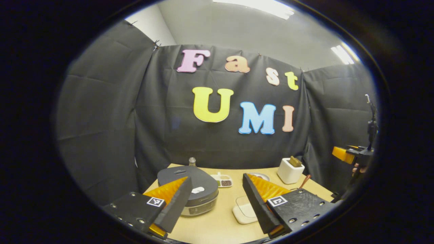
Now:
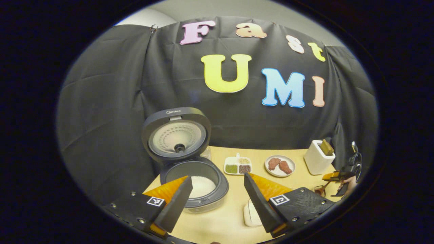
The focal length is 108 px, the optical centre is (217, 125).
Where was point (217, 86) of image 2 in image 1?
[203, 116]
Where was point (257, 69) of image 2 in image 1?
[237, 102]
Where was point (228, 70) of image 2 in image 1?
[214, 102]
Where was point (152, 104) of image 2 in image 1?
[143, 125]
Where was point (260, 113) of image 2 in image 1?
[236, 140]
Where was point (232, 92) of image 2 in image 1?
[215, 121]
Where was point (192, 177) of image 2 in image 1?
hidden
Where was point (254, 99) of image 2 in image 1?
[232, 128]
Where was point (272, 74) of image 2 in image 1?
[248, 107]
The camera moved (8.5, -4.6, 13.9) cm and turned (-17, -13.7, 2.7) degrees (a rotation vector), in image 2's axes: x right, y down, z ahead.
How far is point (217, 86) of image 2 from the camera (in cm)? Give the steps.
In image 1: (203, 116)
Lens distortion: too large to triangulate
Estimated depth ≈ 72.7 cm
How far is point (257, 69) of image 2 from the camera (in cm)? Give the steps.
In image 1: (237, 102)
Lens distortion: too large to triangulate
Estimated depth ≈ 65.2 cm
